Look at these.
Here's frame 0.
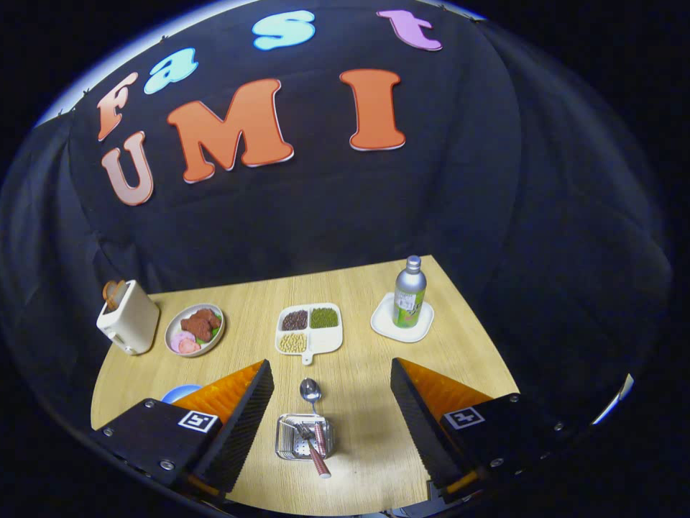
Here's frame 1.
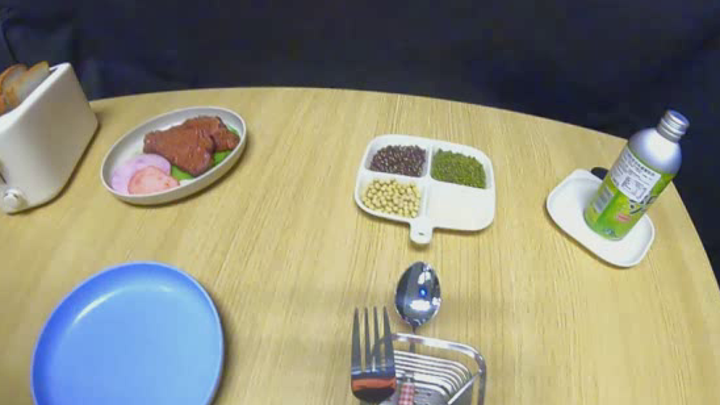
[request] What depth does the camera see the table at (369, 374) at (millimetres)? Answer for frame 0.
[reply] 394 mm or so.
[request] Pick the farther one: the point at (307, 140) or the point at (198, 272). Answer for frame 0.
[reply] Farther: the point at (198, 272)
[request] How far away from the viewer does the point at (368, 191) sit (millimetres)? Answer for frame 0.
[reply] The camera is 641 mm from the point at (368, 191).
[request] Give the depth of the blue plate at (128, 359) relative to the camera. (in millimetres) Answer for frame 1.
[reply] Looks like 319 mm.
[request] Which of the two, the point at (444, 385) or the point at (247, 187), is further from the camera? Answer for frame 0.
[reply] It would be the point at (247, 187).
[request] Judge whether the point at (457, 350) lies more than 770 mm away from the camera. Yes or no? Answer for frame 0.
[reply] No.
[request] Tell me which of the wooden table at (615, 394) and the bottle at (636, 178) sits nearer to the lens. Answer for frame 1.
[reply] The wooden table sits closer.
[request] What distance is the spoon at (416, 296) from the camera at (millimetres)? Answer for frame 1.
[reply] The spoon at (416, 296) sits about 319 mm away.
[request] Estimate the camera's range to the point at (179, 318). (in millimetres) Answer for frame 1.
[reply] About 349 mm from the camera.
